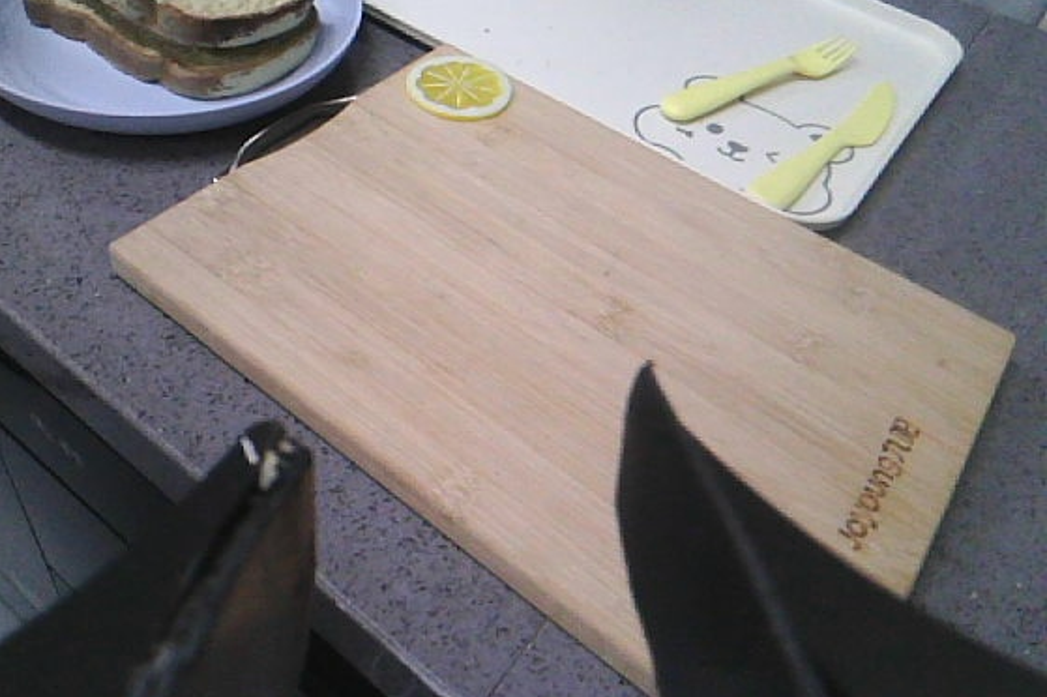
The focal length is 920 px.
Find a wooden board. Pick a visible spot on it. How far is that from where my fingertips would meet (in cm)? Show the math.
Where the fingertips would meet: pixel (465, 482), depth ≈ 11.7 cm
Wooden board: pixel (542, 310), depth ≈ 39.7 cm
Forward = object depth - fingertip depth = 39.7 - 11.7 = 28.0 cm
Right of the fingertips ≈ 4.0 cm
Down from the fingertips ≈ 0.3 cm
Distance = sqrt(forward^2 + right^2 + down^2) = sqrt(28.0^2 + 4.0^2 + 0.3^2) = 28.3 cm
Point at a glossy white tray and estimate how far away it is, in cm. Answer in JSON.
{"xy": [596, 19], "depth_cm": 60.6}
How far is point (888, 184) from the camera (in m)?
0.52
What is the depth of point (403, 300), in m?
0.39
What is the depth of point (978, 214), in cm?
50.6
